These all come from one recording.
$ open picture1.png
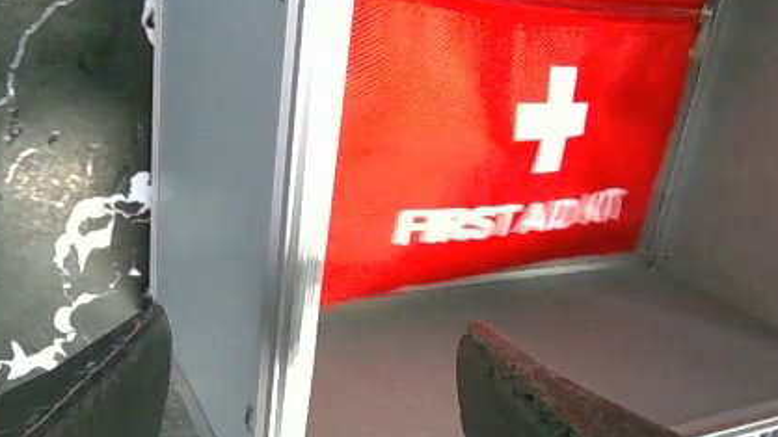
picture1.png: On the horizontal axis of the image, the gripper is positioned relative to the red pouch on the left.
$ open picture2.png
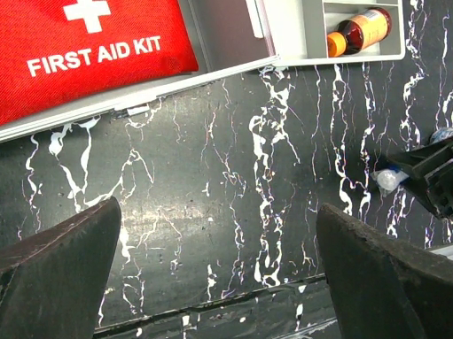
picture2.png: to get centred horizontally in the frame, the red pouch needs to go right.
